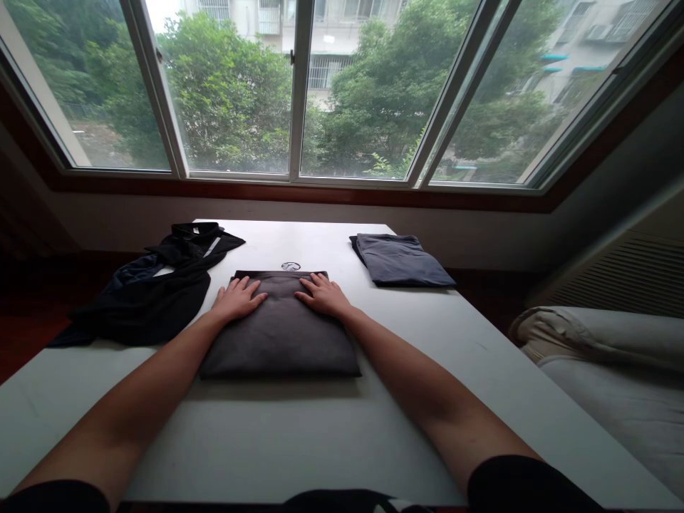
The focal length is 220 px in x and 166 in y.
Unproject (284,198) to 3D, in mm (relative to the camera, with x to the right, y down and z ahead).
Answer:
(-395, -535, 1487)

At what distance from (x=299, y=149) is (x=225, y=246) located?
856 mm

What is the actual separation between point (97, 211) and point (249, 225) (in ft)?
4.603

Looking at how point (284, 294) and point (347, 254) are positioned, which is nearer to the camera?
point (284, 294)

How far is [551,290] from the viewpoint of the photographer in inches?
78.55

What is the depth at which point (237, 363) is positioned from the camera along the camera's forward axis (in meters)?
0.345

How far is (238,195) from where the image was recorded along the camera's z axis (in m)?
1.370

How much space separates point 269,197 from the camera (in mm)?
1462

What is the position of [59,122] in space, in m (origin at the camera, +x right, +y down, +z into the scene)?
(-1.637, -1.053, 0.942)

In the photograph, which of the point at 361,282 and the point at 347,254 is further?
the point at 347,254

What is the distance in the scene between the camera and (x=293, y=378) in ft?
1.181

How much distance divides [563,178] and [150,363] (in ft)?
7.435

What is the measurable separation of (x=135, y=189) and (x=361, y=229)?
4.841 ft

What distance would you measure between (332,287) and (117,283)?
0.553 m

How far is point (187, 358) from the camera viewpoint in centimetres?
30.0

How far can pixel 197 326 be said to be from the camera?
346 mm

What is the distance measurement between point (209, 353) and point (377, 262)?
1.798ft

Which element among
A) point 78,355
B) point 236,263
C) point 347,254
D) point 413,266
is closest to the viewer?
point 78,355

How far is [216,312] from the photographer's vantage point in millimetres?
395

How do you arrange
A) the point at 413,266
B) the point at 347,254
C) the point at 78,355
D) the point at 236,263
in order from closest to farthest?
the point at 78,355
the point at 236,263
the point at 413,266
the point at 347,254

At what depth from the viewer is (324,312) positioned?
481mm

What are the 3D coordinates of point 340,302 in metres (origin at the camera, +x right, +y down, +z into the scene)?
(-0.007, 0.133, 0.504)

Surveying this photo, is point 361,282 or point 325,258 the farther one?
point 325,258
